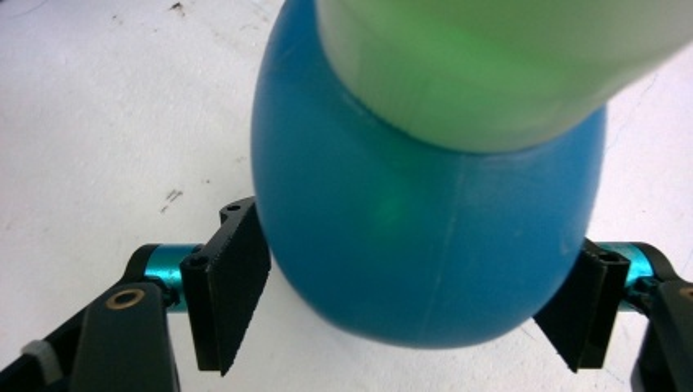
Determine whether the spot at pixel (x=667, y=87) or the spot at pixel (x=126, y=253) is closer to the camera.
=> That would be the spot at pixel (x=126, y=253).
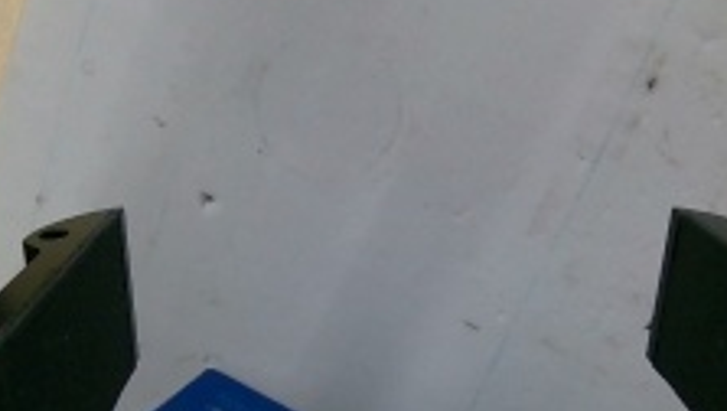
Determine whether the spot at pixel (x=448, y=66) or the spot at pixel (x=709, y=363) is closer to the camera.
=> That would be the spot at pixel (x=709, y=363).
